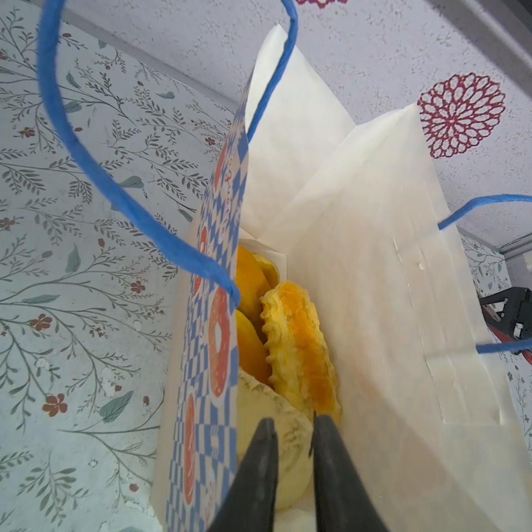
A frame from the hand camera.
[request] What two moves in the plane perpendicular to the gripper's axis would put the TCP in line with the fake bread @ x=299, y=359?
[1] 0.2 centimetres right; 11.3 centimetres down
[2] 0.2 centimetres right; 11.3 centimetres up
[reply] 1
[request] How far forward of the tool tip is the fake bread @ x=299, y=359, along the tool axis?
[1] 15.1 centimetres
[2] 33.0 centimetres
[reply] 1
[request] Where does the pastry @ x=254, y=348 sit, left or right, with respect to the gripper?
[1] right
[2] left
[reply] 2
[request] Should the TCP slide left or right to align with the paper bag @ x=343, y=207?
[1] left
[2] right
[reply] 2
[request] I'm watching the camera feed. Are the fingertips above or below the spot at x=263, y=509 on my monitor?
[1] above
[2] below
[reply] 1
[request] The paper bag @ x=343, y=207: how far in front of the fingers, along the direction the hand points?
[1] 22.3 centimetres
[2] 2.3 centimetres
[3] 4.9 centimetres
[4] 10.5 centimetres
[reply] 1
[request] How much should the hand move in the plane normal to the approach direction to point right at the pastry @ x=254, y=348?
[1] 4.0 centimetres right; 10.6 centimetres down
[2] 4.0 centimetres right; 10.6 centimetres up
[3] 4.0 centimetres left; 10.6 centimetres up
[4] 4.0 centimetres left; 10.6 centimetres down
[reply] 4
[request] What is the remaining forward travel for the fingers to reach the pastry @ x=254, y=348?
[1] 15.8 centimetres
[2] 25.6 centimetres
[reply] 1
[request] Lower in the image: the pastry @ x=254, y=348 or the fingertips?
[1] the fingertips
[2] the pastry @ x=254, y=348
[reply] 1
